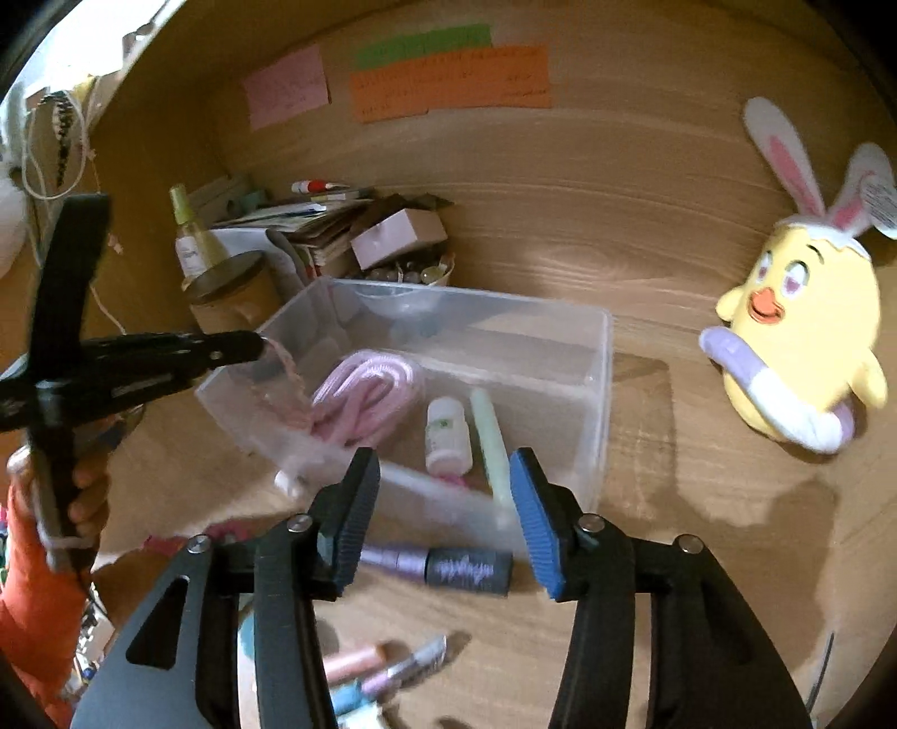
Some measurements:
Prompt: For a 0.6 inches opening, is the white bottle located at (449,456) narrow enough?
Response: No

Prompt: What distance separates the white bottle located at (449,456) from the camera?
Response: It's roughly 8.1 inches from the lens.

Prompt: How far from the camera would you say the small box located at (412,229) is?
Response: Looks like 11.6 inches.

